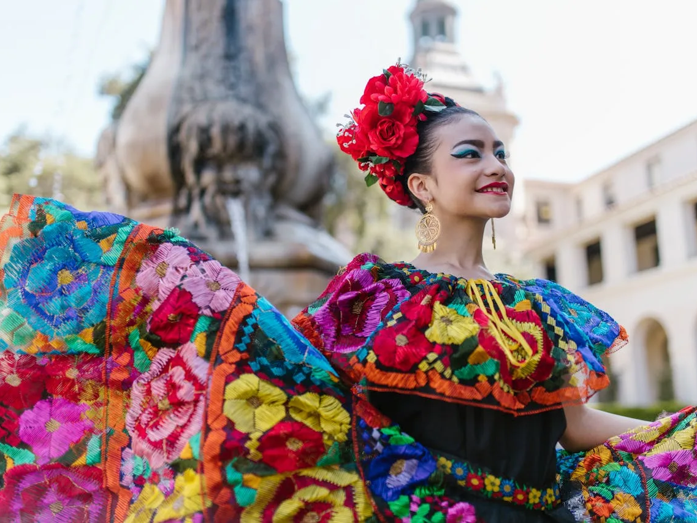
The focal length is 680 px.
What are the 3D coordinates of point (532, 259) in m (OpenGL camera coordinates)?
(7.64, 0.10, -28.14)

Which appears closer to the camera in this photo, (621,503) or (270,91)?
(621,503)

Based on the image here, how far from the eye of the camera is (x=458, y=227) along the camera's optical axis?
2065 millimetres

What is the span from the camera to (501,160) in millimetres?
2149

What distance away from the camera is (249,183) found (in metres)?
5.52

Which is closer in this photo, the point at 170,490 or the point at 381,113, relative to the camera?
the point at 170,490

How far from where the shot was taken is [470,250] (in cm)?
205

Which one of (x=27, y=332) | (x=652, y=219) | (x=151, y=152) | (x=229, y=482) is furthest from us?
(x=652, y=219)

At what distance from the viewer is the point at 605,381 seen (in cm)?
177

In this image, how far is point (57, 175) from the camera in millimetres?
8875

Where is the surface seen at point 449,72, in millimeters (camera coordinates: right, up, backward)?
(4875, 9096, -32706)

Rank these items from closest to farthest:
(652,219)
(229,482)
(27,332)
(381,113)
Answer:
1. (229,482)
2. (27,332)
3. (381,113)
4. (652,219)

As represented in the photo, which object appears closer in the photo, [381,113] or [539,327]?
[539,327]

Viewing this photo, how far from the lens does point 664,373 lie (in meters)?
22.2

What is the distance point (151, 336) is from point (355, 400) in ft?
1.78

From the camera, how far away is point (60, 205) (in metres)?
1.87

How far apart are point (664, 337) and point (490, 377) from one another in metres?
25.3

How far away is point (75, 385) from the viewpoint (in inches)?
71.2

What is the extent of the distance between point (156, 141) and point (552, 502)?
448cm

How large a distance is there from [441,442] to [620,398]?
78.3 feet

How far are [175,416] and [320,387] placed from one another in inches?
14.0

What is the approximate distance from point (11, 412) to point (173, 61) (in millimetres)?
4590

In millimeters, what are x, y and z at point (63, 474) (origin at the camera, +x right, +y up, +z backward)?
(-734, -550, -1766)
